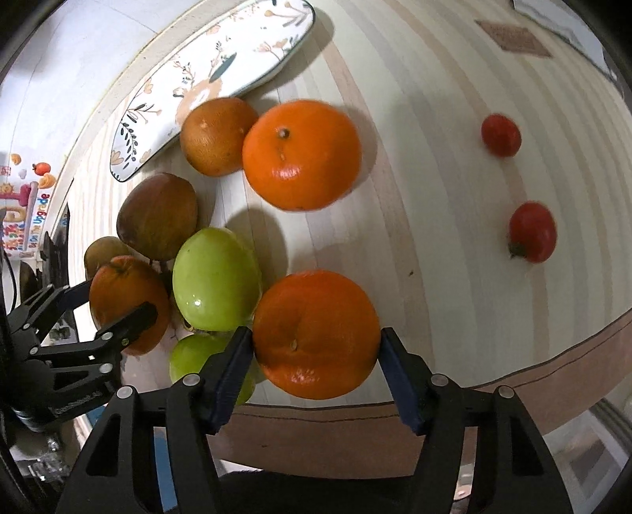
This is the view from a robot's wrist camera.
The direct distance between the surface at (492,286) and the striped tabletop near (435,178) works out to 6.9 centimeters.
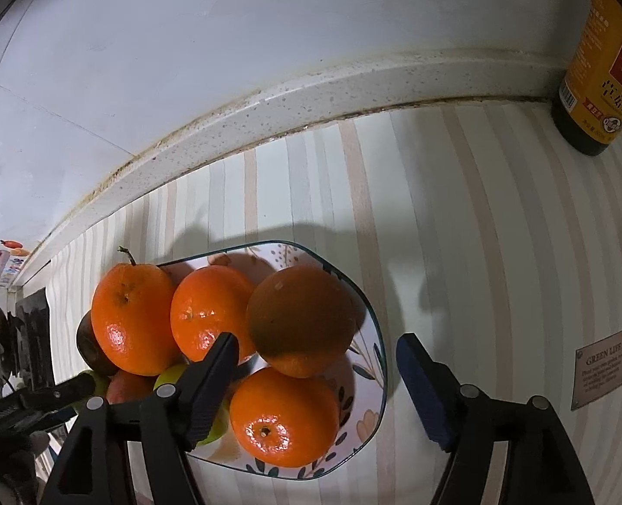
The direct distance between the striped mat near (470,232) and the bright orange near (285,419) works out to 15.4 centimeters.
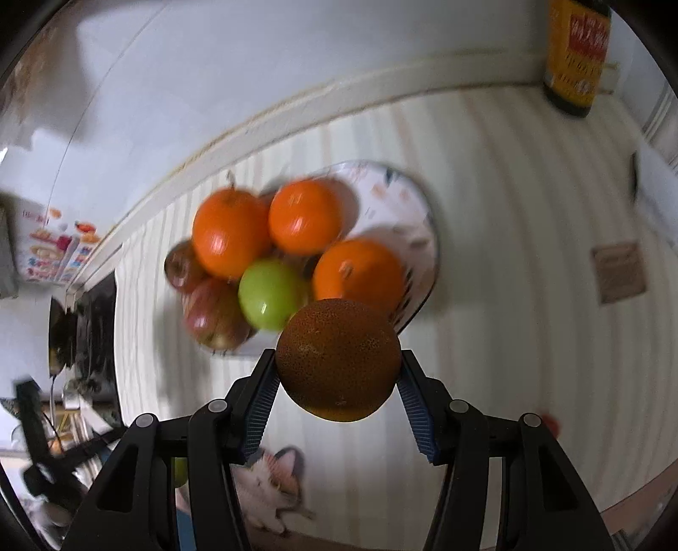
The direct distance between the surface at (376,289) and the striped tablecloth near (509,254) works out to 11.5 centimeters.
